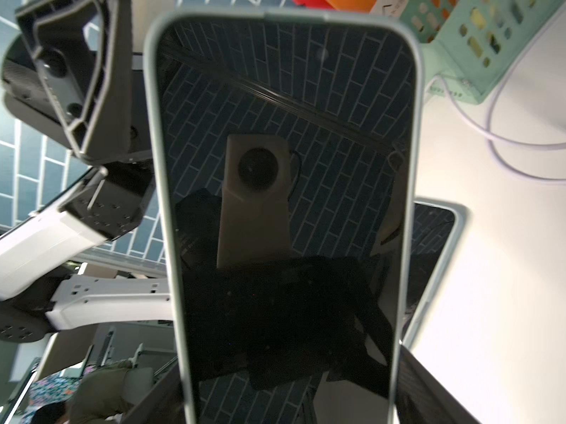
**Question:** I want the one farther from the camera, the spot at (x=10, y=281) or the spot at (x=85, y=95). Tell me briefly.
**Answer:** Farther: the spot at (x=10, y=281)

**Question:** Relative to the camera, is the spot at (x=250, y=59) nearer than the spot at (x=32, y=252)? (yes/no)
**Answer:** yes

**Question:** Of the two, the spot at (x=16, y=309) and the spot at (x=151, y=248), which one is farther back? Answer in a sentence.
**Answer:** I'd go with the spot at (x=151, y=248).

